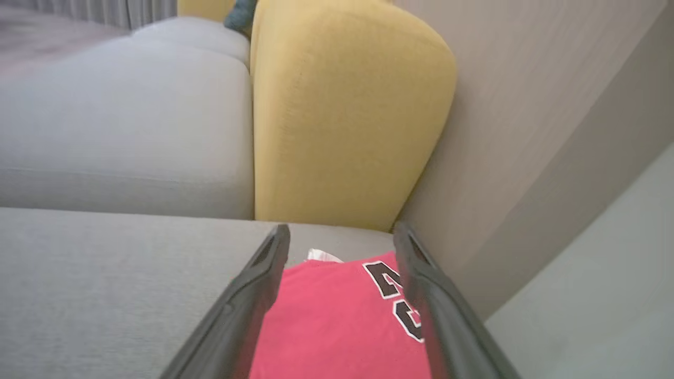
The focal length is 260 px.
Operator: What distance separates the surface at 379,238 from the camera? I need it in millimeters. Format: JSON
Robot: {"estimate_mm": 456}
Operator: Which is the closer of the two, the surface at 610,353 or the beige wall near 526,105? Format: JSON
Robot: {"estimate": "beige wall near 526,105"}
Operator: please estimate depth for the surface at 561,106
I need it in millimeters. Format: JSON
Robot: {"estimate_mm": 319}
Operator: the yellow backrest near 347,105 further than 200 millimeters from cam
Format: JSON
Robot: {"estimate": true}
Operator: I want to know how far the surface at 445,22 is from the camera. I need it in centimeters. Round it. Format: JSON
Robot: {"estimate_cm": 51}
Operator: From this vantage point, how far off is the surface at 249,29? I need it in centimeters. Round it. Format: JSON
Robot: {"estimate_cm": 186}
